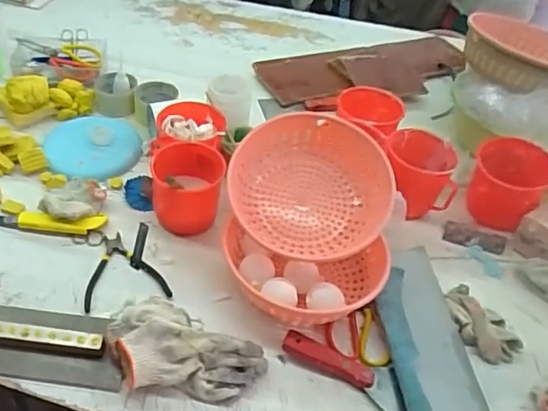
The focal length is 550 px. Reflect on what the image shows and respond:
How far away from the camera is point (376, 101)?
3.488ft

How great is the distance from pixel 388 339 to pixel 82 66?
84.9 cm

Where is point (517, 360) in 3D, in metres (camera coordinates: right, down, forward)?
(0.321, 0.208, 0.811)

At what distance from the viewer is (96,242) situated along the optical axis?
0.85m

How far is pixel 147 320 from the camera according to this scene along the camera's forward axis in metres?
0.69

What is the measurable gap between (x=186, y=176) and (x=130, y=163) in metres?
0.18

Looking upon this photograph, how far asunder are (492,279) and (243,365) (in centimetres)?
43.2

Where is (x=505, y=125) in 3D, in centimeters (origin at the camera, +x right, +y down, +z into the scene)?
(39.7, -14.3, 103.3)

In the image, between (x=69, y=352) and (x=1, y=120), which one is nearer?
(x=69, y=352)

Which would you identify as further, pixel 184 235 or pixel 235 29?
pixel 235 29

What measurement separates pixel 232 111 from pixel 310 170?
19.7cm

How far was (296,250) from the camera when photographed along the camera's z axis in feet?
2.74

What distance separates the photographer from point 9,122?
3.421 feet

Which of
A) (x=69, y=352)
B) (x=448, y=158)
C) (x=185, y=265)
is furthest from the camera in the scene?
(x=448, y=158)

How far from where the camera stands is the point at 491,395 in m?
0.77

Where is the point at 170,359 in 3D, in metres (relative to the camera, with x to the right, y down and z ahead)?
(-0.133, 0.194, 0.683)

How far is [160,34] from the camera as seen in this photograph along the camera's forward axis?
1.40m

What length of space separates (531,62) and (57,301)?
0.88m

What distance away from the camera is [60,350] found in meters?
0.69

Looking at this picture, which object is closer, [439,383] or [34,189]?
[439,383]

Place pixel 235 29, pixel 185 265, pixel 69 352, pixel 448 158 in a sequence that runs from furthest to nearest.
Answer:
pixel 235 29 > pixel 448 158 > pixel 185 265 > pixel 69 352

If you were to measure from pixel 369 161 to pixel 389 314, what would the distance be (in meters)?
0.23

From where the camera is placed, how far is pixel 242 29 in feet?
4.72
